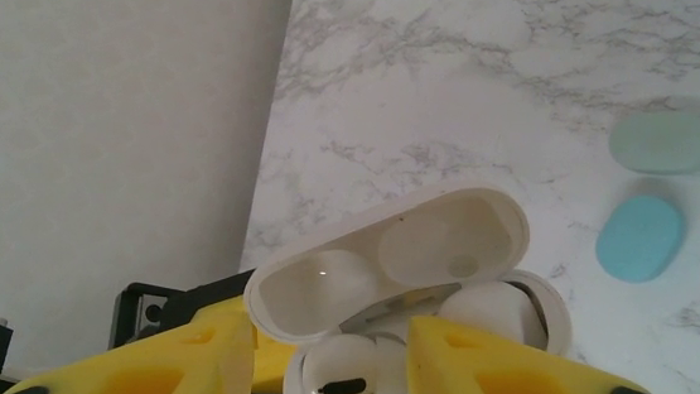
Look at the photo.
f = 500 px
**Question:** To point the jaws dead-on at the charging case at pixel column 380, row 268, how much should they move horizontally and vertically in the gripper's own frame? Answer in a sentence.
**Answer:** Depth aside, aligning with the charging case needs a move of 1.0 centimeters right and 0.8 centimeters up.

**Question:** How far past the fingertips, in the pointing direction, is the charging case? Answer in a sentence.
**Answer:** Along the gripper's pointing direction, the charging case lies ahead of the fingertips by 1.0 centimeters.

